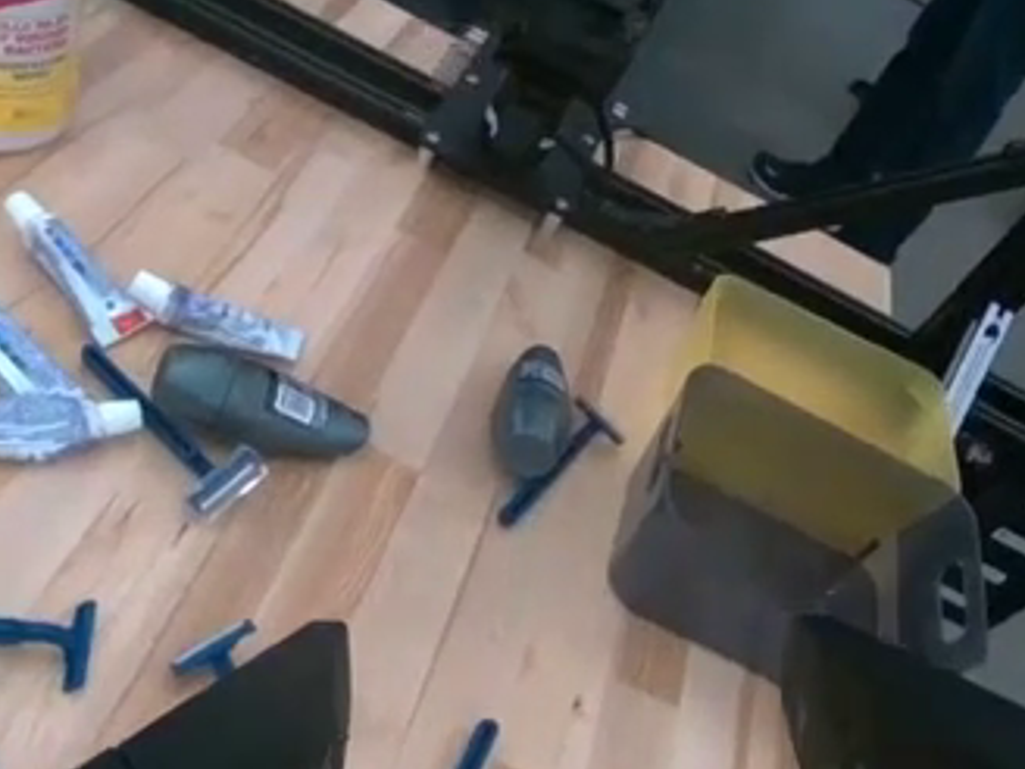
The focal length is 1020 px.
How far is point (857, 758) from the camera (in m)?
0.090
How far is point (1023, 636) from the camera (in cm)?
206.9
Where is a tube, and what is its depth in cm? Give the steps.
Pixel: (110, 311)
Edges: (5, 200), (127, 333)
Size in pixels = √((127 - 5)² + (333 - 200)²) = 180 px
Actual size ≈ 10.4 cm
Depth = focal length × actual size / size in pixels = 1020 × 10.4 / 180 = 58.9 cm
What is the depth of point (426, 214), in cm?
73.0
